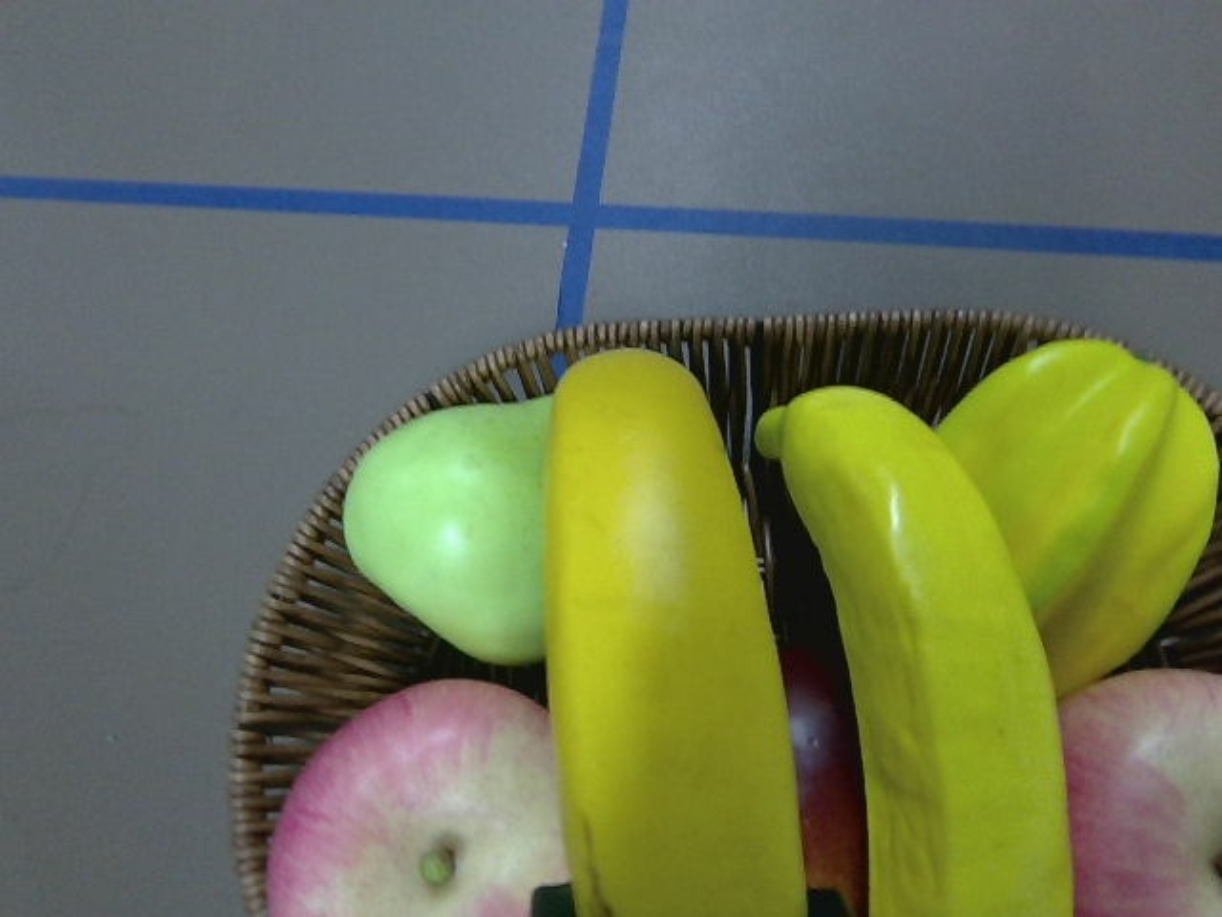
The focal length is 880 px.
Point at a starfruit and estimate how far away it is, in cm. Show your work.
Location: (1089, 449)
Opposite edges: (1037, 346), (1162, 621)
Size in the image = sqrt((1162 - 1037)^2 + (621 - 346)^2) = 302 px
Physical size: about 7.8 cm
Depth = focal length * physical size / size in the image = 880 * 7.8 / 302 = 22.7 cm
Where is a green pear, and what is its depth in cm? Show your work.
Location: (443, 505)
Opposite edges: (442, 637), (449, 408)
Size in the image = sqrt((449 - 442)^2 + (637 - 408)^2) = 229 px
Physical size: about 6.0 cm
Depth = focal length * physical size / size in the image = 880 * 6.0 / 229 = 23.1 cm
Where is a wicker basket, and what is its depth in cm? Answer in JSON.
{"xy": [333, 648], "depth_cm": 26.6}
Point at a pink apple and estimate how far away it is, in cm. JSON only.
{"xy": [422, 810], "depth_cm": 20.1}
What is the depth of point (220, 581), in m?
0.31
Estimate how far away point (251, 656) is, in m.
0.25
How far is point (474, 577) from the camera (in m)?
0.22
